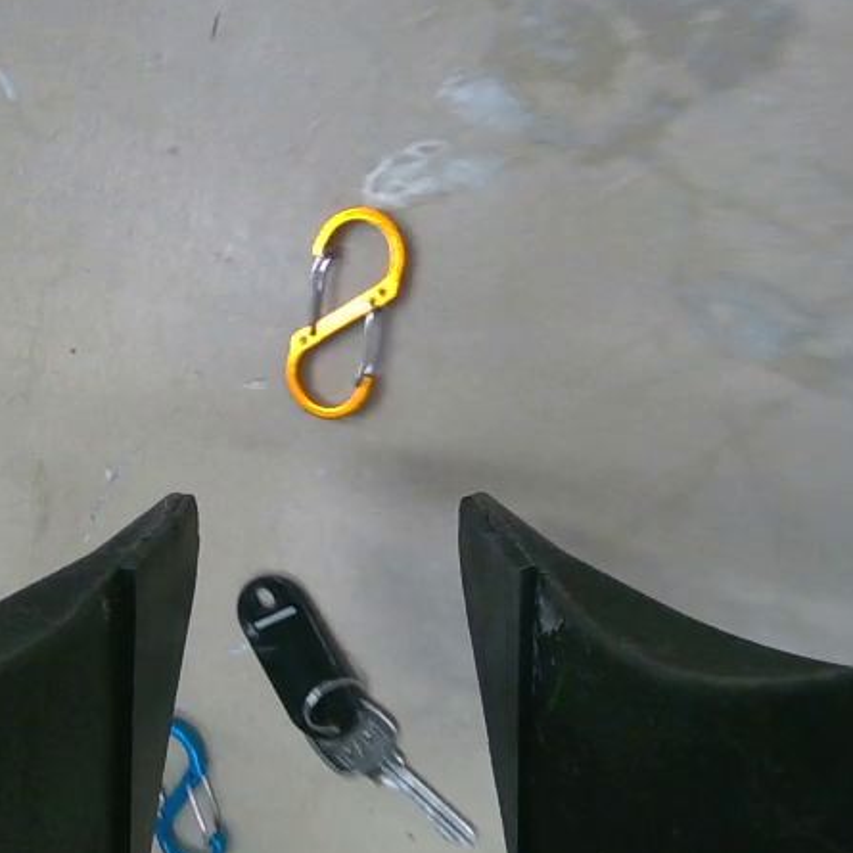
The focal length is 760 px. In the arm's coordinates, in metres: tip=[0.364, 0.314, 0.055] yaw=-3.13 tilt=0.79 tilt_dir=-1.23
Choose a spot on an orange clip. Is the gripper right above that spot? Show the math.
Orange clip: pixel (365, 305)
Spot straight below the gripper: (383, 467)
Gap right in the picture ≈ -0.003 m
Gap up in the picture ≈ 0.040 m
Picture right, in the arm's axes = (cos(yaw), sin(yaw)) = (cos(-3.13), sin(-3.13)) = (-1.000, -0.012)
Picture up, in the arm's axes = (-sin(yaw), cos(yaw)) = (0.012, -1.000)
Move = gap right × picture right + gap up × picture up = -0.003 × (-1.000, -0.012) + 0.040 × (0.012, -1.000) = (0.003, -0.040) m
New position = tip + move = (0.364, 0.314) + (0.003, -0.040) = (0.367, 0.274) m
Length of the move = √(0.003² + (-0.040)²) = 0.040 m
Lined up (within 0.02 m)? 0.040 ≥ 0.02, so no
